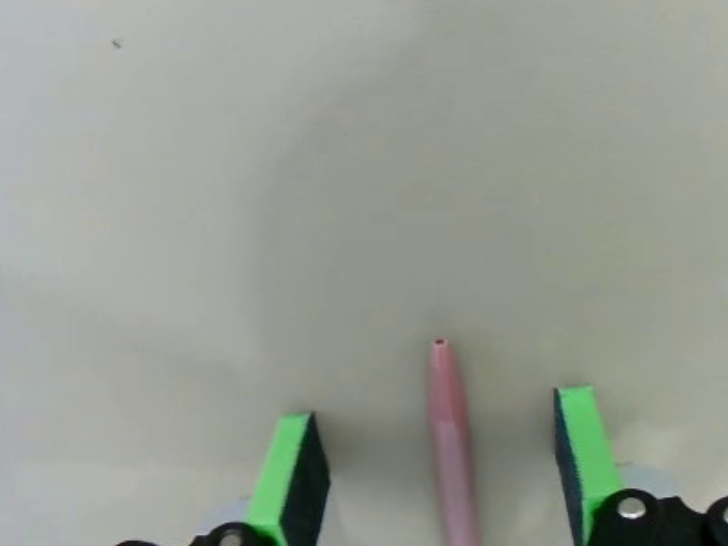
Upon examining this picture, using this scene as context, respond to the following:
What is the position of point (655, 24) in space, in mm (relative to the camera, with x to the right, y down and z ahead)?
(55, -48, 109)

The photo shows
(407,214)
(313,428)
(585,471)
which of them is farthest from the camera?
(313,428)

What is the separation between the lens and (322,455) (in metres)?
0.156

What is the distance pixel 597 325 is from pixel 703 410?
42mm

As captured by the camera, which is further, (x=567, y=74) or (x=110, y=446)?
(x=110, y=446)

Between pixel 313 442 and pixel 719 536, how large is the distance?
0.092 m

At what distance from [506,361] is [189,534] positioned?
0.360 ft

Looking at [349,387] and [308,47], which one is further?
[349,387]

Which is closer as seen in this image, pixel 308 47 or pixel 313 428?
pixel 308 47

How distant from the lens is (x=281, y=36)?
11.8 cm

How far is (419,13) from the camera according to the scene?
0.114 meters

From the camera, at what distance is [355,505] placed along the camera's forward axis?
0.169 m

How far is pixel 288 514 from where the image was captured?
0.116 meters

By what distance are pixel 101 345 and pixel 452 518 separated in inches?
3.95

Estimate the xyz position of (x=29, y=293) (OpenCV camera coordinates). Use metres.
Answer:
(-0.084, 0.006, 0.149)

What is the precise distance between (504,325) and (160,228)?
7.8 centimetres

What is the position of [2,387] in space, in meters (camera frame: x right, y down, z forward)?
(-0.103, 0.033, 0.164)

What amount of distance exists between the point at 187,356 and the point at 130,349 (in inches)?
0.60

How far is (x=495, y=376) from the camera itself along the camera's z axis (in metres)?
0.147

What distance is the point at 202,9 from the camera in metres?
0.117

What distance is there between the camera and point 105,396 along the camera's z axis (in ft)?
0.526

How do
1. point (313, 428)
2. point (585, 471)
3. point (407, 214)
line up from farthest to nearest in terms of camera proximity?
point (313, 428) → point (407, 214) → point (585, 471)

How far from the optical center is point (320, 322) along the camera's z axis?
0.474 feet
